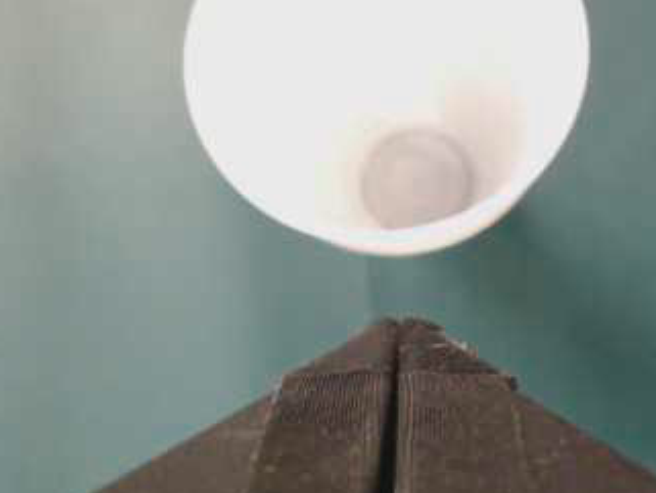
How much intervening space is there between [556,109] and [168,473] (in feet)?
0.601

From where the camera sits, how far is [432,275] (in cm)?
32.5

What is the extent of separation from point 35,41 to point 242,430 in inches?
10.72

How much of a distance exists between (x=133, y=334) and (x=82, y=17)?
0.088 m

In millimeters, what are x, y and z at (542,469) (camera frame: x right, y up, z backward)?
(16, -17, -97)

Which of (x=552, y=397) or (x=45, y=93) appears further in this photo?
(x=45, y=93)

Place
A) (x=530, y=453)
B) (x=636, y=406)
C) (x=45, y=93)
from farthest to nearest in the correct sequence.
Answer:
(x=45, y=93)
(x=636, y=406)
(x=530, y=453)

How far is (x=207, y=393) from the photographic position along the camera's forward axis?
324 millimetres

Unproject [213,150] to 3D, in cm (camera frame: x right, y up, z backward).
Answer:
(-2.2, 1.8, -25.7)

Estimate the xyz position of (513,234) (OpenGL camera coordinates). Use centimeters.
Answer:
(4.6, 0.3, -32.5)

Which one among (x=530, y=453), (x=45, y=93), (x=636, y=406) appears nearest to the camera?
(x=530, y=453)

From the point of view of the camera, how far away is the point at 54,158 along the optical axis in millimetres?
349

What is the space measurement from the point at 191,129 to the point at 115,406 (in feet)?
0.240

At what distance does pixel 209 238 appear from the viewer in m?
0.336

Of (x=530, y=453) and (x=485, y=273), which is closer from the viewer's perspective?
(x=530, y=453)

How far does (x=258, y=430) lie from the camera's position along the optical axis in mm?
105

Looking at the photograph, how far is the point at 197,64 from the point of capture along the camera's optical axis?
26.5 cm

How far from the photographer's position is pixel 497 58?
30.6cm

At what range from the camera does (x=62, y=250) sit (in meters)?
0.341

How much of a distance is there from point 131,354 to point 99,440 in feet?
0.073

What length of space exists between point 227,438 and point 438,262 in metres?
0.225

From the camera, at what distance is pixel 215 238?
1.102ft
